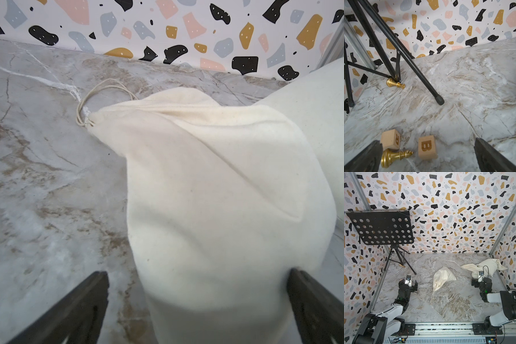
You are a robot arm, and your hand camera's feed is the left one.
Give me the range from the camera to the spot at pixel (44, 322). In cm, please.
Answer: Roughly 7.0cm from the viewpoint.
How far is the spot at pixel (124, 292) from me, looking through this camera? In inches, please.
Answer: The camera is 5.8in from the spot at pixel (124, 292).
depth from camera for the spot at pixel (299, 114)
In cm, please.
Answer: Roughly 16.0cm from the viewpoint.
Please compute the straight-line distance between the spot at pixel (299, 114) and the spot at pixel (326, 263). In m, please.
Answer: 0.129m or so.
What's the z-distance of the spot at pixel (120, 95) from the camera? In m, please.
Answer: The camera is 0.295m from the spot at pixel (120, 95).
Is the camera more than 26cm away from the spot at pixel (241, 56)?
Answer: Yep
